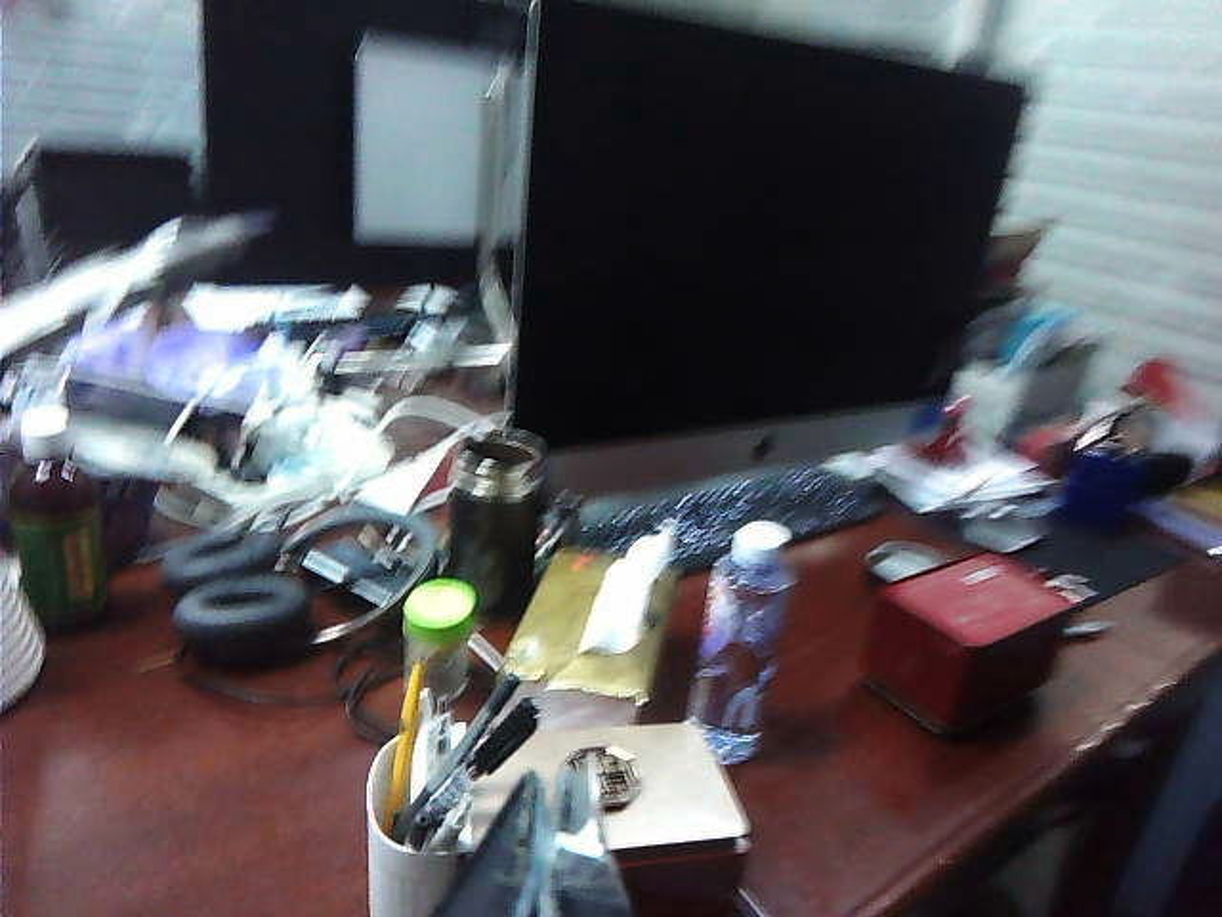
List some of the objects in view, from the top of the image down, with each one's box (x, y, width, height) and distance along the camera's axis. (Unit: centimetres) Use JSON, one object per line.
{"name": "computer monitor", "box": [514, 0, 509, 453], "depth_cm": 83.1}
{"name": "computer monitor", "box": [202, 0, 323, 285], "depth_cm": 105.7}
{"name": "brown bottle", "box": [8, 405, 99, 224], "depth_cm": 66.1}
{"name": "black thermos", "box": [445, 428, 101, 189], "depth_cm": 73.4}
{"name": "black keyboard", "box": [573, 466, 311, 107], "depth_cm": 109.5}
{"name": "black headphones", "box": [162, 506, 275, 161], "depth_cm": 69.4}
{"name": "clear plastic water bottle", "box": [687, 522, 107, 242], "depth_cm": 60.7}
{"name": "red box", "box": [865, 554, 206, 178], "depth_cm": 68.4}
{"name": "bottle with green cap", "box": [403, 577, 74, 134], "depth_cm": 65.5}
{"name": "yellow pencil", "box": [382, 661, 44, 174], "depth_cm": 49.3}
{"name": "white pen holder", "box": [365, 724, 107, 193], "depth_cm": 44.8}

